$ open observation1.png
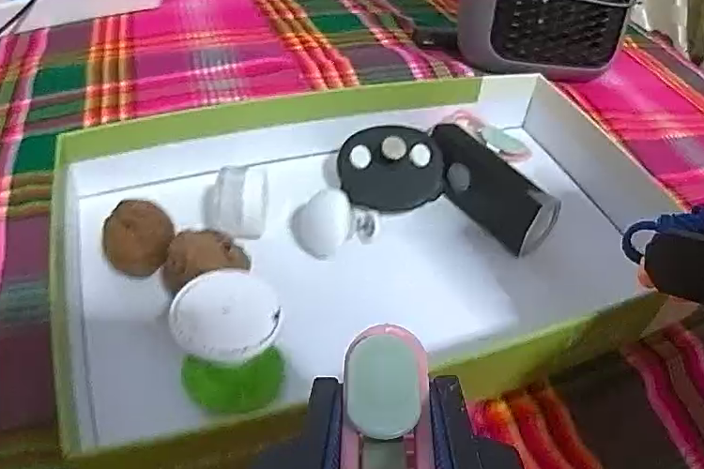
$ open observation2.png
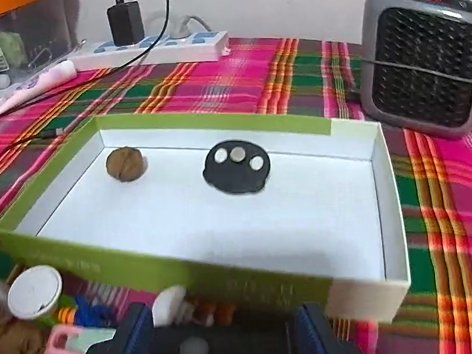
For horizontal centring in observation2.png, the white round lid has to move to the right.
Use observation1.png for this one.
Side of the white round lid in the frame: left.
